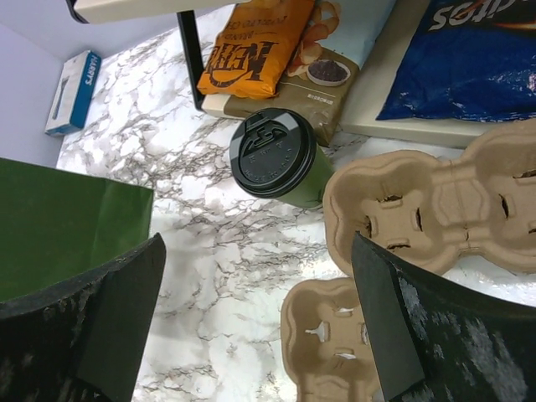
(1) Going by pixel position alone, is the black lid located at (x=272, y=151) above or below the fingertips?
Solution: above
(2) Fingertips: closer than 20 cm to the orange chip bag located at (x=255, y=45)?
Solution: no
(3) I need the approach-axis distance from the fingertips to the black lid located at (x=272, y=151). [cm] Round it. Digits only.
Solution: 15
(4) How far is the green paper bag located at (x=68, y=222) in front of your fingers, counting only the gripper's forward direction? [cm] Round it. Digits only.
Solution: 9
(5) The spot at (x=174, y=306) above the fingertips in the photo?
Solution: no
